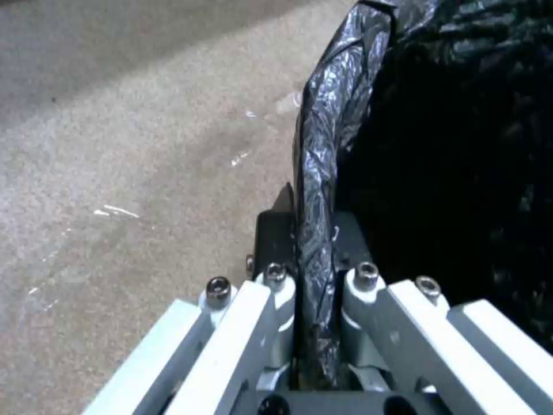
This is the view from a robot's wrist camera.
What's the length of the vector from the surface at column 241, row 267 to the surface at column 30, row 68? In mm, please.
About 335 millimeters
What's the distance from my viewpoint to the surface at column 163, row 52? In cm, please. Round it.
About 45 centimeters
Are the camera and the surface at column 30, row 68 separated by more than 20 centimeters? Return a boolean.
True
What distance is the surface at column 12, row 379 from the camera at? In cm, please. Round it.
About 25 centimeters
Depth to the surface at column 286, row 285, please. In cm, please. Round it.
About 9 centimeters
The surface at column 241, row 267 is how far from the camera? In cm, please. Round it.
About 36 centimeters
